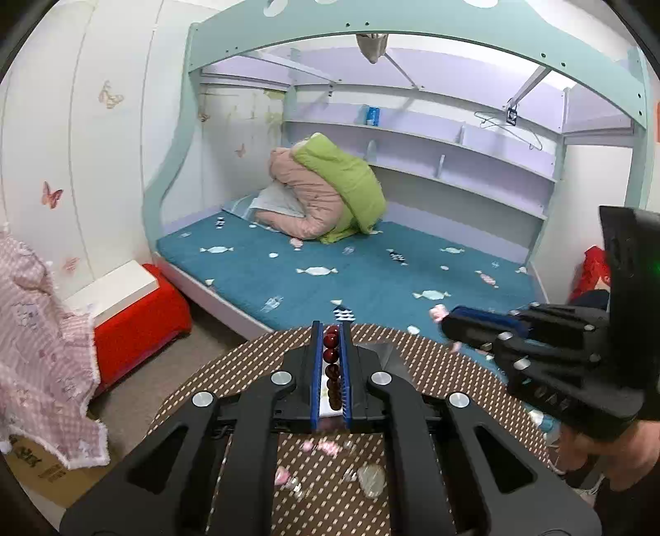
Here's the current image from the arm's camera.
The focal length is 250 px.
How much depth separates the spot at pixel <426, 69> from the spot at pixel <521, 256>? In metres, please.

0.18

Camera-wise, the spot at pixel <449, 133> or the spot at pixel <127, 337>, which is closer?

spot at pixel <127, 337>

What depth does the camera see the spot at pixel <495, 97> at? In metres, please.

1.01

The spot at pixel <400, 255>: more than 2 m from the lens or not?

No.

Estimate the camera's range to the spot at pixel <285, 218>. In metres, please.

1.33

